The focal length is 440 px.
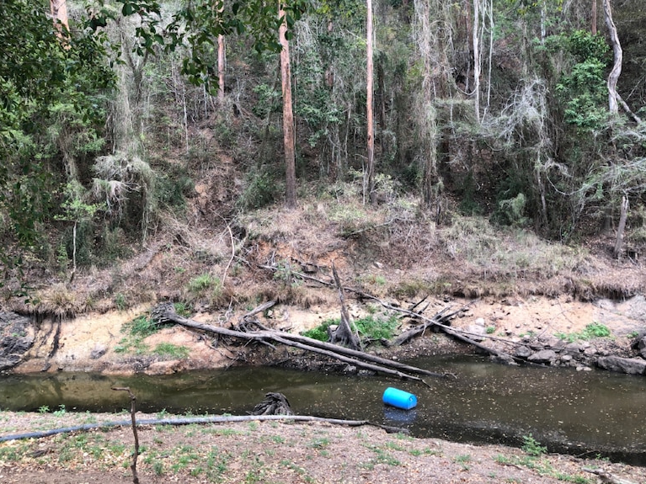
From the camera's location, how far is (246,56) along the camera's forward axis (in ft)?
71.9

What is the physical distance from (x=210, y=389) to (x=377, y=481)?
6.35 metres

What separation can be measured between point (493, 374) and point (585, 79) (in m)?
11.6

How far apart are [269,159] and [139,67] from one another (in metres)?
6.27

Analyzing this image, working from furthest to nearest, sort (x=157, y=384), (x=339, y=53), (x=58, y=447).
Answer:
(x=339, y=53), (x=157, y=384), (x=58, y=447)

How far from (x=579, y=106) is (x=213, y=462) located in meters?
16.6

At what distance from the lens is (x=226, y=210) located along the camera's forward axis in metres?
18.7

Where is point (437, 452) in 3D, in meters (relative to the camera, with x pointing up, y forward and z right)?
(-3.27, 6.83, 1.78)

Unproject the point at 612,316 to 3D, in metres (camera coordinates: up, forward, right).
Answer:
(-2.21, 12.90, 8.52)

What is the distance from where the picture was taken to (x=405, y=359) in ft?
39.4

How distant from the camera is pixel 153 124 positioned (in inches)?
787

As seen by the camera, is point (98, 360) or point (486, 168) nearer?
point (98, 360)

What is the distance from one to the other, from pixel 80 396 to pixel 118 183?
25.1ft

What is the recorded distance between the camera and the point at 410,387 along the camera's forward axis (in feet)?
33.6

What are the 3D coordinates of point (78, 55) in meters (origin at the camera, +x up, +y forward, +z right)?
(1.90, 4.53, -2.50)

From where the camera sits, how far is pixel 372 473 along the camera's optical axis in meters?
5.69

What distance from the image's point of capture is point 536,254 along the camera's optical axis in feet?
49.6

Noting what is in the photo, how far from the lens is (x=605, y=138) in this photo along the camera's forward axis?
623 inches

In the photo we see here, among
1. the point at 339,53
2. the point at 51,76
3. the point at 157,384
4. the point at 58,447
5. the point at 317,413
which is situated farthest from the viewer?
the point at 339,53

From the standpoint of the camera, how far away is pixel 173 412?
925 cm

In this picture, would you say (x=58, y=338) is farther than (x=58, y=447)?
Yes

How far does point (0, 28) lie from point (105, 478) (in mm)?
4415
